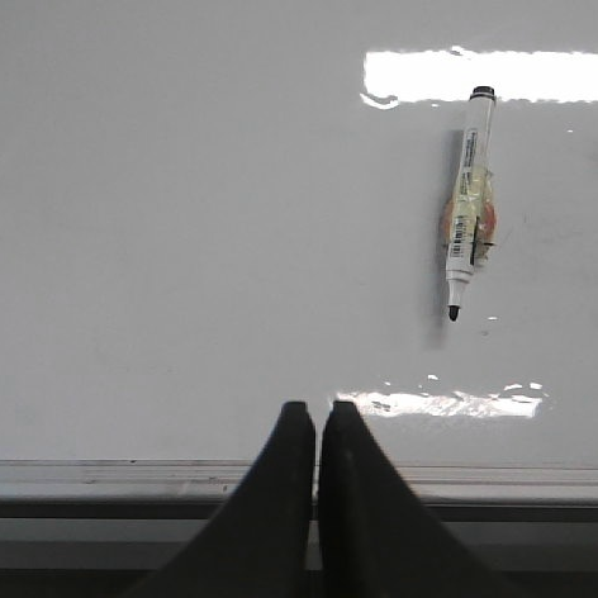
State the lateral offset of the marker @ (468, 199) with respect to the gripper tips. Measure in cm.
right by 8.4
how far ahead along the gripper direction is the marker @ (468, 199)
Measure in cm. Leave out the unit.
23.1
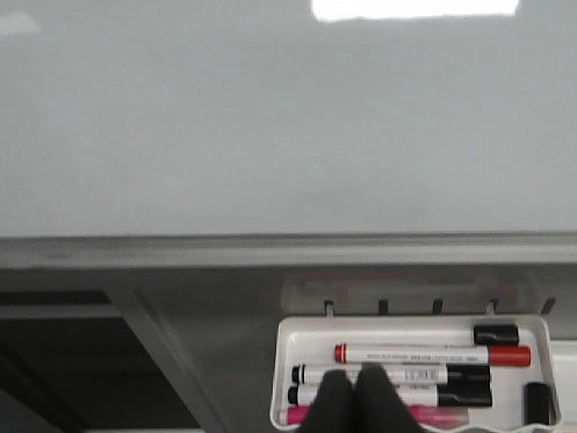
State the lateral offset of the white plastic tray @ (410, 338) with respect to the gripper tips. Measure in cm.
right by 4.4
how far ahead along the gripper direction is the white plastic tray @ (410, 338)
Measure in cm. Leave out the unit.
27.5
